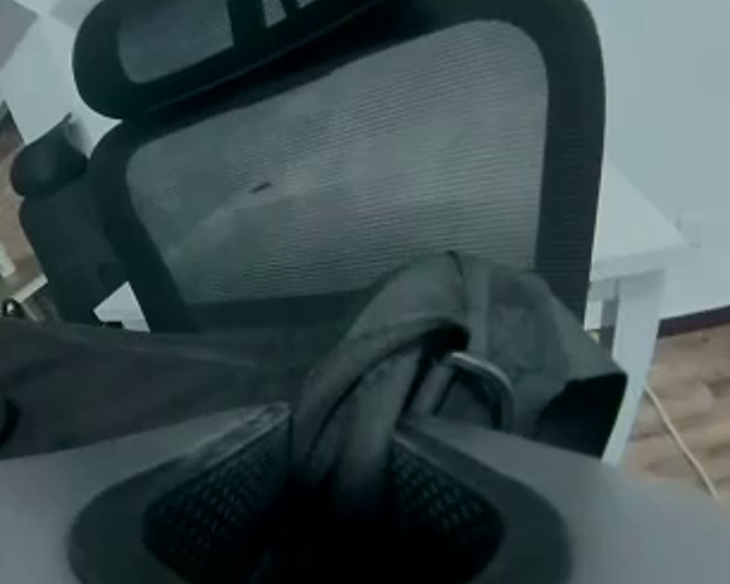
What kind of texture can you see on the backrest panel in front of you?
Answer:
A fine mesh with thin lines.
The spot at pixel (378, 113) closer than the spot at pixel (301, 201)? Return a boolean.
Answer:
True
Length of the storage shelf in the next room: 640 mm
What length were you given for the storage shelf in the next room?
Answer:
640 mm.
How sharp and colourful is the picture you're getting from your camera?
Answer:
It's rather soft and blurry, with muted, cool colours.
please estimate depth for the chair at (356, 146)
Answer:
Roughly 11.8 inches
Need depth of the spot at pixel (523, 58) from the camera.
Answer:
Roughly 8.9 inches
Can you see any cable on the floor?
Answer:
Yes, a pale one at the right.
What's the distance between the chair at (356, 146) and the spot at pixel (583, 234)?
Answer:
Roughly 7.8 inches
